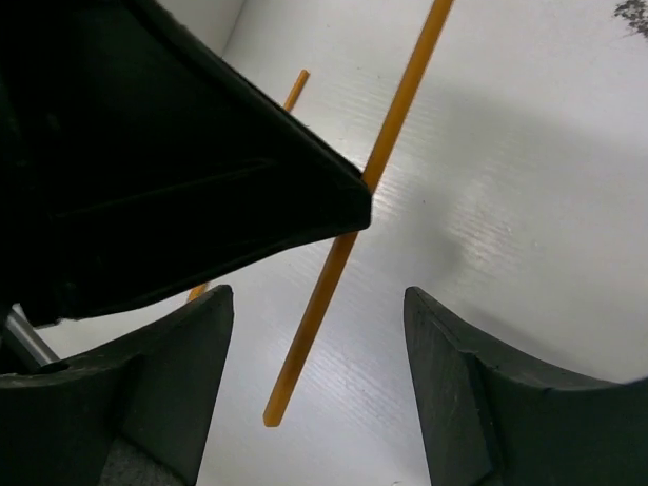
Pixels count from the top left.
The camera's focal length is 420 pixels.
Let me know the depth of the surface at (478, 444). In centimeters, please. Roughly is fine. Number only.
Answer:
7
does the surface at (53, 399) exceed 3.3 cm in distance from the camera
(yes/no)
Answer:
yes
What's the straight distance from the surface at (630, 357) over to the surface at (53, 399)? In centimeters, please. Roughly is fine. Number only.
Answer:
23
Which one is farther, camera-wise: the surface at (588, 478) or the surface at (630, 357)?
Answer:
surface at (630, 357)
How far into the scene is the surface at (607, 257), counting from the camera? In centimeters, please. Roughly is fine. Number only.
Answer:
20
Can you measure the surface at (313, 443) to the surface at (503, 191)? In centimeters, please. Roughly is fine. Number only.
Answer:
19
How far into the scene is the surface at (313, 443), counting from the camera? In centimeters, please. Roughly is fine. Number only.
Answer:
26
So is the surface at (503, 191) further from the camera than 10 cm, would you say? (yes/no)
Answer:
yes
